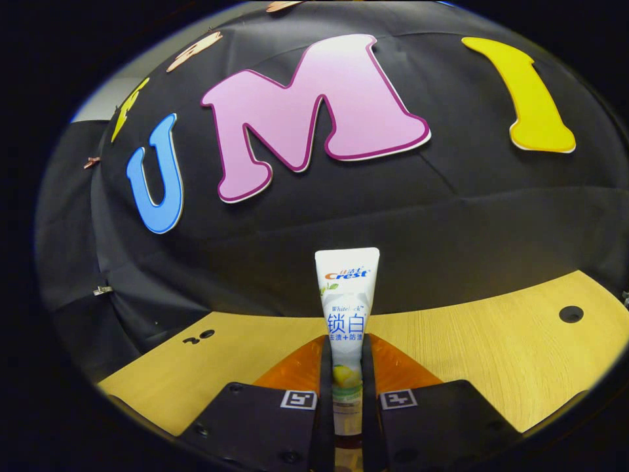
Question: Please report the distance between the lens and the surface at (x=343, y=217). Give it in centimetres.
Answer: 32 centimetres.

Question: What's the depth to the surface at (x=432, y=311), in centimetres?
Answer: 34 centimetres.

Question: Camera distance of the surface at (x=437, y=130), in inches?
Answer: 9 inches.

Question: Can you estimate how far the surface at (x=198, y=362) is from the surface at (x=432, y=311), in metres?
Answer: 0.54 metres.

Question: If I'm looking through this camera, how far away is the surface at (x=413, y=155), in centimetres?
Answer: 25 centimetres.

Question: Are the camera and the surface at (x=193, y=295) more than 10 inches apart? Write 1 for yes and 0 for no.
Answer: 1

